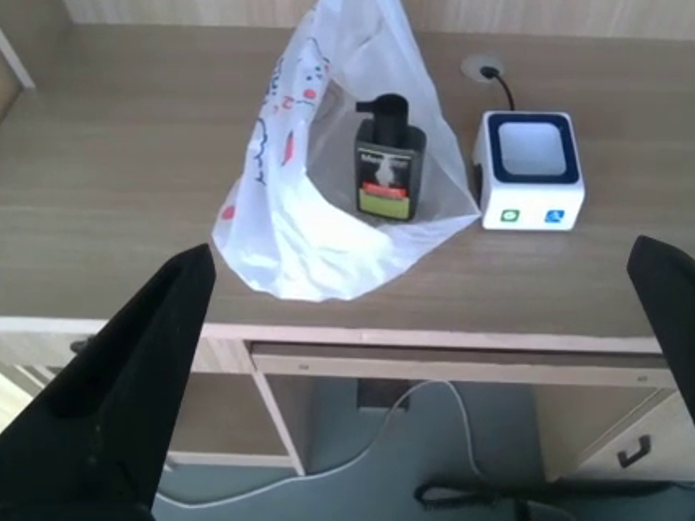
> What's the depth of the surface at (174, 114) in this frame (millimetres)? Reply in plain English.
The depth of the surface at (174, 114) is 659 mm.
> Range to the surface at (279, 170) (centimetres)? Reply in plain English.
In this image, the depth of the surface at (279, 170) is roughly 44.4 cm.
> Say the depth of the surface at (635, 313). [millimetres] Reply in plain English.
The surface at (635, 313) appears at a camera distance of 490 mm.
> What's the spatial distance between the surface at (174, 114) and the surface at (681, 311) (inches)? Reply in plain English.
The segment joining the surface at (174, 114) and the surface at (681, 311) has a length of 25.4 in.
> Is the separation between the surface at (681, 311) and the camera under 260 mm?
yes
